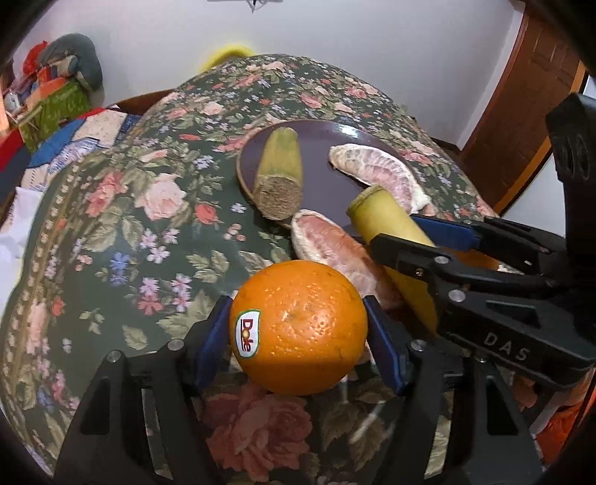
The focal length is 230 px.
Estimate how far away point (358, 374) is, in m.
0.115
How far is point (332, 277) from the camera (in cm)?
9.8
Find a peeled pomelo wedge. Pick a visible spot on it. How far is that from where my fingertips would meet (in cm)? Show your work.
Where the fingertips would meet: pixel (298, 300), depth ≈ 13.1 cm
Peeled pomelo wedge: pixel (317, 240), depth ≈ 14.7 cm
Ahead = object depth - fingertip depth = 14.7 - 13.1 = 1.6 cm
Right of the fingertips ≈ 1.2 cm
Down from the fingertips ≈ -3.5 cm
Straight-line distance = sqrt(ahead^2 + right^2 + down^2) = sqrt(1.6^2 + 1.2^2 + (-3.5)^2) = 4.0 cm
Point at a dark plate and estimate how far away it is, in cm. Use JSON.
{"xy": [330, 191], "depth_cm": 21.4}
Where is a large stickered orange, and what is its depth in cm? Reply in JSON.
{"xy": [298, 317], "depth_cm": 8.3}
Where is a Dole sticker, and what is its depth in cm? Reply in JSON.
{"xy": [247, 324], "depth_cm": 8.6}
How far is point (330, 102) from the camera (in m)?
0.394
